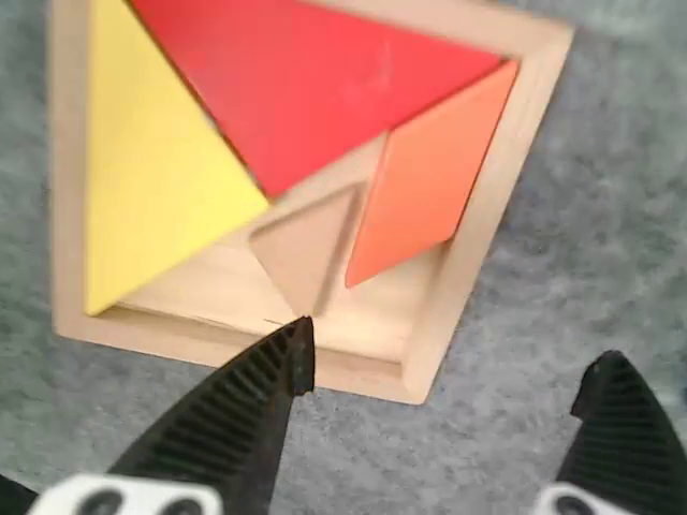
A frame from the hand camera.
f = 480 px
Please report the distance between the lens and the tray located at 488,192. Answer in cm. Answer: 13.0 cm
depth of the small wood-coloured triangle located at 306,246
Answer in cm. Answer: 14.6 cm
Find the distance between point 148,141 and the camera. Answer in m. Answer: 0.125 m
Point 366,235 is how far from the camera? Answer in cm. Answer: 13.7 cm
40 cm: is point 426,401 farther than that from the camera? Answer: no
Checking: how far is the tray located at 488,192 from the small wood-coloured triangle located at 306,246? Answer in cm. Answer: 5.5 cm
